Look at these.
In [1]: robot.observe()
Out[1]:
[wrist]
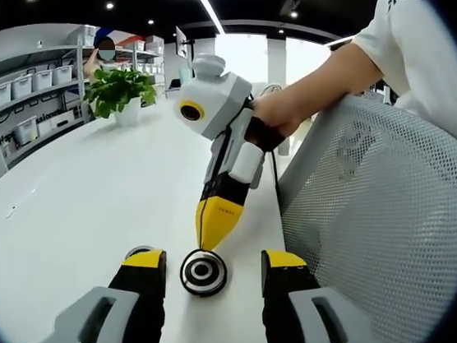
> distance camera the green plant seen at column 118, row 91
588 mm
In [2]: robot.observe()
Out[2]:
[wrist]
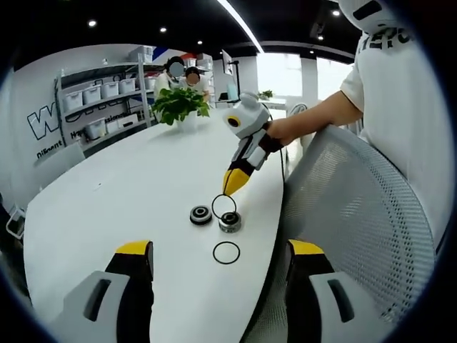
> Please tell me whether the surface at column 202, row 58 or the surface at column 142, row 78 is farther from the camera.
the surface at column 202, row 58
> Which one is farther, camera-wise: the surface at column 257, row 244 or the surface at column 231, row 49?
the surface at column 231, row 49
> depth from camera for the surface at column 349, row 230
122 mm
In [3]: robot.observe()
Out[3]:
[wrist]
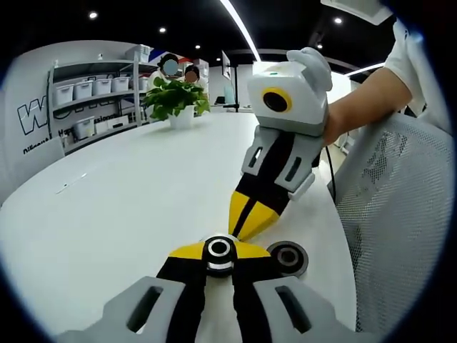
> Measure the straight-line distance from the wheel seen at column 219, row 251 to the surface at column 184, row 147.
388 mm
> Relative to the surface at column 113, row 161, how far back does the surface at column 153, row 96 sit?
257 mm
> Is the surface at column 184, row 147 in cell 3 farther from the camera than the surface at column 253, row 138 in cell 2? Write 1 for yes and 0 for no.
1
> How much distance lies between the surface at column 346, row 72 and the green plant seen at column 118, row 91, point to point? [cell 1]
794 mm
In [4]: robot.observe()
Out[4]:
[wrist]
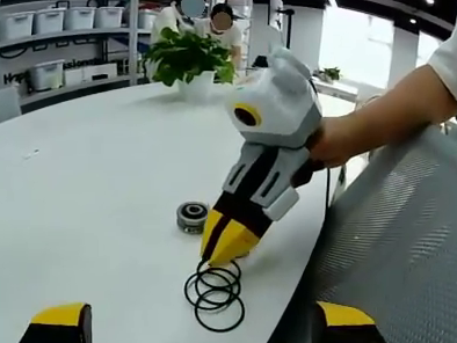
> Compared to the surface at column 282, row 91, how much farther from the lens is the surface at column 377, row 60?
4103 mm
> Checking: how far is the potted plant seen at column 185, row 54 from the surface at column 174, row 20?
890 mm
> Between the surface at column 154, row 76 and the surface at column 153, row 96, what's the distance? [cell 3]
942 mm
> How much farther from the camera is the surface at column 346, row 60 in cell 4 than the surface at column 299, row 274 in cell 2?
4572 mm
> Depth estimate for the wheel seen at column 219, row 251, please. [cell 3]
118 mm
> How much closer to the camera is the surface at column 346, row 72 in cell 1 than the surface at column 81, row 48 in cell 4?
2052 mm
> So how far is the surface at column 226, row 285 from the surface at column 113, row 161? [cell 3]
453 mm
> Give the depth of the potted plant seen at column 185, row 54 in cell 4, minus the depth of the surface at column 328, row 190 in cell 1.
643 mm
